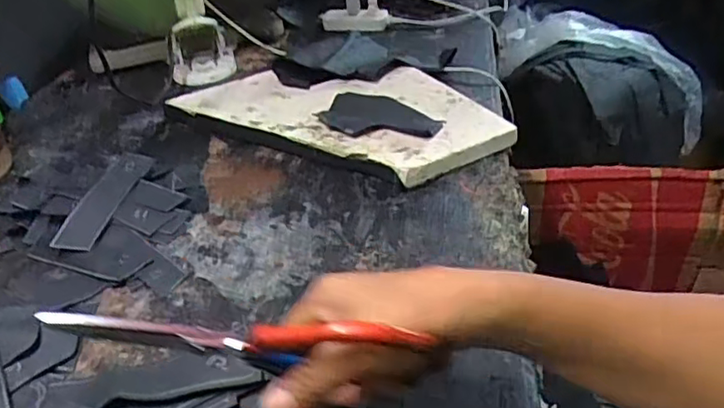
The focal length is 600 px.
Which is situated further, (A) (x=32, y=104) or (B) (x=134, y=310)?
(A) (x=32, y=104)

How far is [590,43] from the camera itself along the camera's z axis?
1263mm

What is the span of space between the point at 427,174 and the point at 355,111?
118 millimetres

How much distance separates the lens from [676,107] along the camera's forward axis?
1.269 metres

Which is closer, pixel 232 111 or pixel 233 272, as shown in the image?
pixel 233 272

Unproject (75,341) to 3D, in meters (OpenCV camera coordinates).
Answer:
(-0.202, 0.097, 0.425)

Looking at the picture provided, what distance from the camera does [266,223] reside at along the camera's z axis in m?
0.533

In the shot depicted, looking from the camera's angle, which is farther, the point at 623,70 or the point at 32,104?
the point at 623,70

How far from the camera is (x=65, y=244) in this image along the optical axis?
19.63 inches

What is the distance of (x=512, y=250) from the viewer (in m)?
0.472

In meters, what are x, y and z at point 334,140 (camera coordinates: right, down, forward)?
(-0.027, -0.063, 0.601)

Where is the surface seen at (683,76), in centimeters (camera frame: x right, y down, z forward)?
(66.2, -26.3, 124.1)

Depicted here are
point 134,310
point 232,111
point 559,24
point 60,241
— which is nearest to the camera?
point 134,310

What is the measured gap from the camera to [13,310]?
1.412ft

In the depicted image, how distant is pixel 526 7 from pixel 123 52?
973 millimetres

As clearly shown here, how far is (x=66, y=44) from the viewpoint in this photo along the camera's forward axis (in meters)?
0.836

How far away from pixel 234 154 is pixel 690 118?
1.083 m

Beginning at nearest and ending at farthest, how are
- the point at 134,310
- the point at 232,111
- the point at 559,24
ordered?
the point at 134,310, the point at 232,111, the point at 559,24

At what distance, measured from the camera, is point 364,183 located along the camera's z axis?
56.7cm

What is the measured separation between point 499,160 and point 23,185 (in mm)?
453

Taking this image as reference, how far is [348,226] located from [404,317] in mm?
233

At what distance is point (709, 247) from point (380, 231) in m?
0.472

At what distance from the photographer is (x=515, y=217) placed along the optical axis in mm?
508
